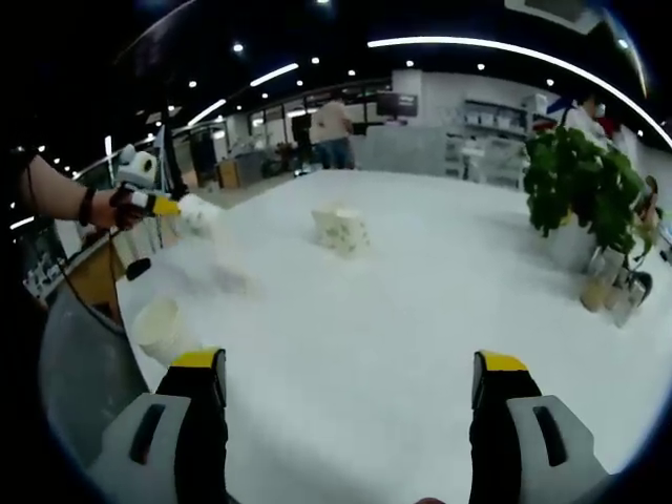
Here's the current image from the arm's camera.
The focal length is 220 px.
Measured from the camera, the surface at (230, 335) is 267 mm away.
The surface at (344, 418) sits 172 mm from the camera.
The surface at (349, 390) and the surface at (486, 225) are 516 mm apart.
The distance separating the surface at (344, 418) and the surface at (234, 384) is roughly 131 mm.
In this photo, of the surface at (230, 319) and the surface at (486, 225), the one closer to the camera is the surface at (230, 319).
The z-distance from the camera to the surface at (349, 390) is 200 mm.
